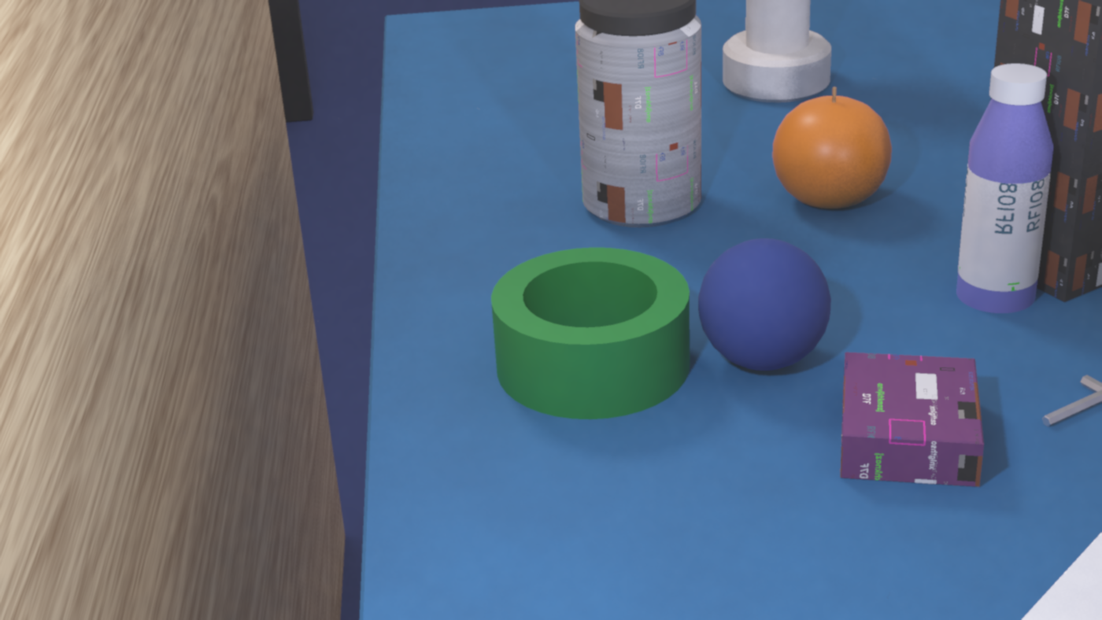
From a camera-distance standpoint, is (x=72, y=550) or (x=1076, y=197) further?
(x=1076, y=197)

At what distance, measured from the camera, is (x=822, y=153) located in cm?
101.8

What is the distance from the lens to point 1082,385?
859 mm

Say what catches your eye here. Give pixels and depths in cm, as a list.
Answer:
- box (911, 419): 79.1 cm
- bottle (1006, 194): 89.3 cm

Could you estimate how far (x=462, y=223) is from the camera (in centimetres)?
107.2

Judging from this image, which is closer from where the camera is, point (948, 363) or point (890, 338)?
point (948, 363)

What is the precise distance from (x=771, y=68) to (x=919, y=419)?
0.488m

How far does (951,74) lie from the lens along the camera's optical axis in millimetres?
1263

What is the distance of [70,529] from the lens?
2.099ft

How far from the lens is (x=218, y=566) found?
96.5 centimetres

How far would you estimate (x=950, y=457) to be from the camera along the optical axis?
30.62 inches

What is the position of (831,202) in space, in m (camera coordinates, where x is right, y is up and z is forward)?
(0.187, 0.072, 1.038)

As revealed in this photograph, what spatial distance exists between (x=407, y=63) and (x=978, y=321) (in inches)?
23.91

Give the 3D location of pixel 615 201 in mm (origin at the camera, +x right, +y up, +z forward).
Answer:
(43, 72, 1042)

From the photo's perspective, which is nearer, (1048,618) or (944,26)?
(1048,618)

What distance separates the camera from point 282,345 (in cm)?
135.4

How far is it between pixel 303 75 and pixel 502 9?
1.396 meters

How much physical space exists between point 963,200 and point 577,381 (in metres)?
0.365
